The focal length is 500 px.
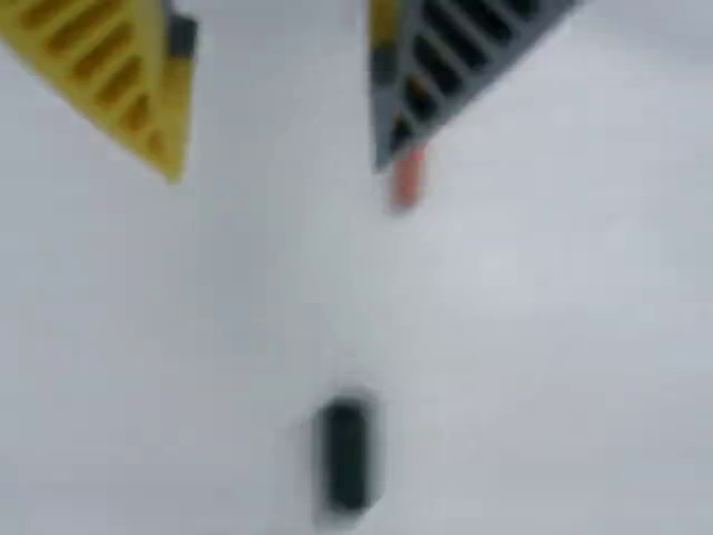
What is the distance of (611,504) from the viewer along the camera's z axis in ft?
0.767

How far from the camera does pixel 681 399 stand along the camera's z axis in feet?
0.801

